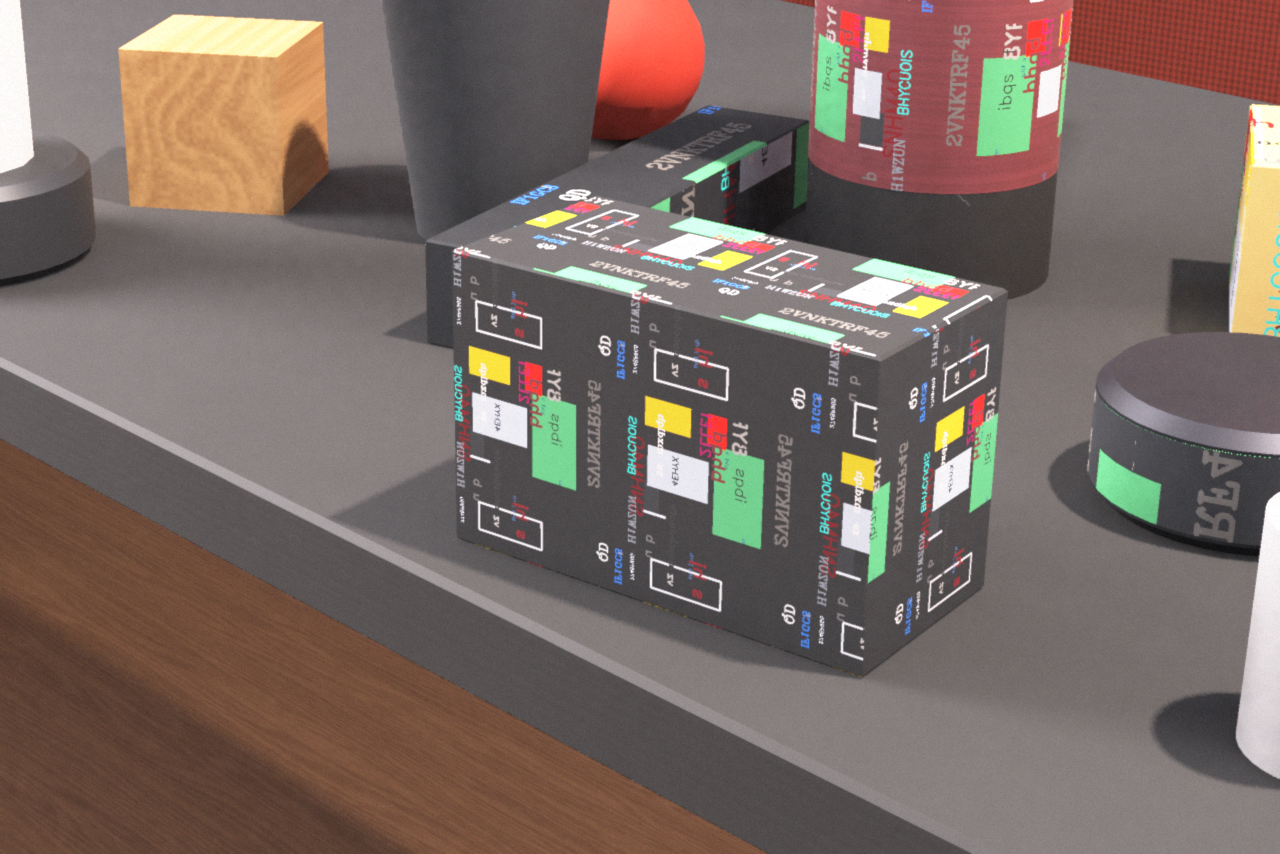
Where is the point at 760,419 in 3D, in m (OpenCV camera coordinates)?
(0.028, -0.002, 0.521)

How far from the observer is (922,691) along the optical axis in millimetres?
522

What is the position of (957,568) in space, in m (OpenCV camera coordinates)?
(0.079, 0.035, 0.556)

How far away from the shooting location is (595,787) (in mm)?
2156

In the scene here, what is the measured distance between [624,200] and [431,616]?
0.224 meters

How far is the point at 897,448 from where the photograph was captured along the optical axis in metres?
0.513

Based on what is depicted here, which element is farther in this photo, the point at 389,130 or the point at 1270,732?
the point at 389,130

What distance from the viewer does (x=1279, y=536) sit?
474 millimetres

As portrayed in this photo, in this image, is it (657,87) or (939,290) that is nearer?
(939,290)

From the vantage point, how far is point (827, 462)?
0.514 m

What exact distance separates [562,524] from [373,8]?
0.690 metres

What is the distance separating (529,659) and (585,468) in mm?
49

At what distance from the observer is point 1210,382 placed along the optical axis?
612mm

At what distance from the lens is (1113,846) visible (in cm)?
46.3

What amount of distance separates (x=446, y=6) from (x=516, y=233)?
0.224m

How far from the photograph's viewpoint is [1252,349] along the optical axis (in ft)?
2.088

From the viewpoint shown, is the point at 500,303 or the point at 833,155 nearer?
the point at 500,303
